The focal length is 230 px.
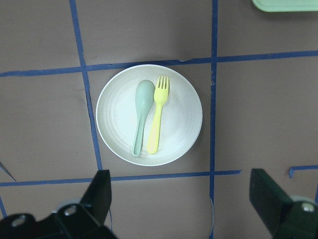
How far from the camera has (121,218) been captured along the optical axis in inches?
21.23

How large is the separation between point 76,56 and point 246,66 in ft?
1.025

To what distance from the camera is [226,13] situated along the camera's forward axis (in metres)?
0.400

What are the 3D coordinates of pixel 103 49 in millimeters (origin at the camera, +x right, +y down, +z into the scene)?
(-107, -124, 418)

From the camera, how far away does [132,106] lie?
45.5 cm

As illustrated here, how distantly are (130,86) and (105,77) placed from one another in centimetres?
5.0

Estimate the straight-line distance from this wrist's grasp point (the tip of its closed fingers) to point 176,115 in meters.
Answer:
0.303

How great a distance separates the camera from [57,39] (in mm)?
411

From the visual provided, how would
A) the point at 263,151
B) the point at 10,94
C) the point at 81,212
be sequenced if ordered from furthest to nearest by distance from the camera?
1. the point at 263,151
2. the point at 10,94
3. the point at 81,212

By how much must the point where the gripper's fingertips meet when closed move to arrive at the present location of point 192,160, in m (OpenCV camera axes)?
(0.051, 0.050, 0.335)

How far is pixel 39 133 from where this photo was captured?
0.469 m

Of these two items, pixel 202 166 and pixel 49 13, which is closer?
pixel 49 13

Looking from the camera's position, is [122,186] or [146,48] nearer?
[146,48]

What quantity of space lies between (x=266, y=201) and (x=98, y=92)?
38.1 cm

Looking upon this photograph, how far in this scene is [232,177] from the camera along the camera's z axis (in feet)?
1.661

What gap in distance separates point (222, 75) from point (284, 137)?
0.615 ft

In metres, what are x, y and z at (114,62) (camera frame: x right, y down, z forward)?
(-0.089, -0.103, 0.426)

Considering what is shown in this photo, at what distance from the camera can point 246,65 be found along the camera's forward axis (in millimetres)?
429

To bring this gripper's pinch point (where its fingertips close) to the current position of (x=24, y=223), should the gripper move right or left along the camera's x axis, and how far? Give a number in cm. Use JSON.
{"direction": "left", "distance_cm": 6.6}

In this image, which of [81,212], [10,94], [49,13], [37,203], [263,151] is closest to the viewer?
[81,212]

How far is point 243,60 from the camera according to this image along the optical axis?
42.6 centimetres

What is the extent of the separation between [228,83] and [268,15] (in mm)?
134

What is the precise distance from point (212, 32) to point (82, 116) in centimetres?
29.1

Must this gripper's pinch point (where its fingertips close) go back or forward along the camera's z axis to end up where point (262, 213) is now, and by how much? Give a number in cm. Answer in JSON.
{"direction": "back", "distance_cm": 3.3}

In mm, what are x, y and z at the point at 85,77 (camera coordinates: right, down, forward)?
(-145, -76, 434)

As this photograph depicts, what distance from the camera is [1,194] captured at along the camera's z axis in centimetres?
51.5

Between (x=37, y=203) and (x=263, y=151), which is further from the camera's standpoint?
(x=37, y=203)
